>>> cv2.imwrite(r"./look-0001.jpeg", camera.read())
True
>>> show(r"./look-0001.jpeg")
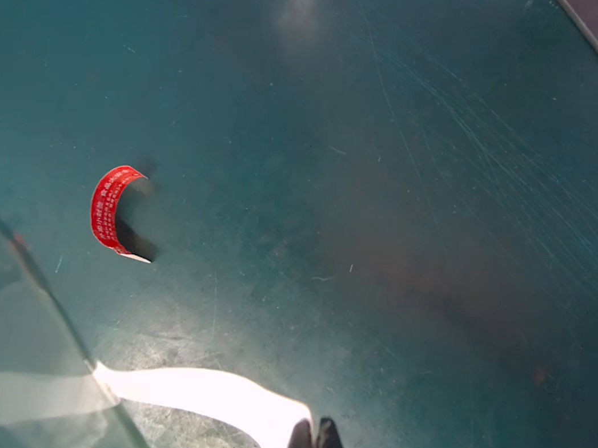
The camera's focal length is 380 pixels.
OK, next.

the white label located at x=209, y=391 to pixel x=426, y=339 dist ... 4.7 inches
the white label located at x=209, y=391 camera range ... 8.2 inches
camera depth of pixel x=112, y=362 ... 8.7 inches
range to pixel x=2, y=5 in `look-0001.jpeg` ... 11.8 inches
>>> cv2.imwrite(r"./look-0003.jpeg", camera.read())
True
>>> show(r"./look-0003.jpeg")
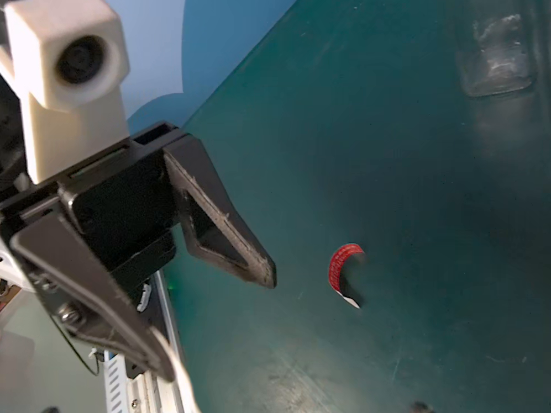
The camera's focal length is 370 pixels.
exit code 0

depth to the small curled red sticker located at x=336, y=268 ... 14.9 inches
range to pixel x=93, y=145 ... 6.9 inches
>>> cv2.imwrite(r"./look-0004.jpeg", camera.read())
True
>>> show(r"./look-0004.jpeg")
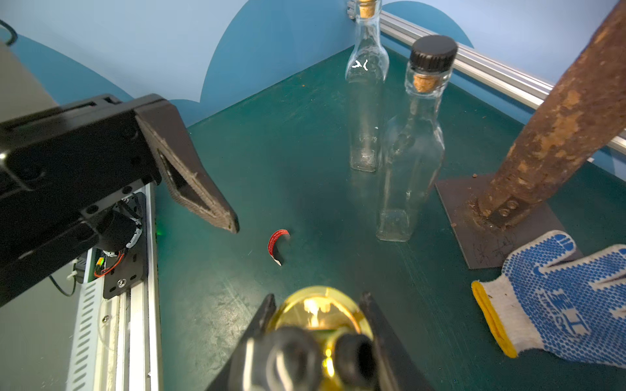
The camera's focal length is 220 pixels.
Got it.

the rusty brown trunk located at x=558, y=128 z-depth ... 7.8 inches
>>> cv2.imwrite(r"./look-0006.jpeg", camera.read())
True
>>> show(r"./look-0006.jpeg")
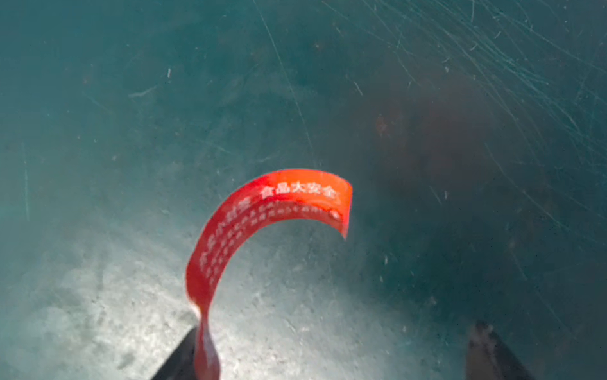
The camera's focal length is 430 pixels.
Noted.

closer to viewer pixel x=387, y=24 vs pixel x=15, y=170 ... Pixel x=387, y=24
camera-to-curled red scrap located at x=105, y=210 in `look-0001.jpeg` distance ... 9.1 inches
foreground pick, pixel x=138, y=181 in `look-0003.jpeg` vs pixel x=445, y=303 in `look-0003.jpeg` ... Pixel x=138, y=181 in `look-0003.jpeg`
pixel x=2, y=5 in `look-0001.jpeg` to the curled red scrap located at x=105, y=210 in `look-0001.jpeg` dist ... 7.8 inches
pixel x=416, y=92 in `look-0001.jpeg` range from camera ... 8.9 inches
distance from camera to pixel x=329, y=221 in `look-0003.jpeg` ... 16.2 inches
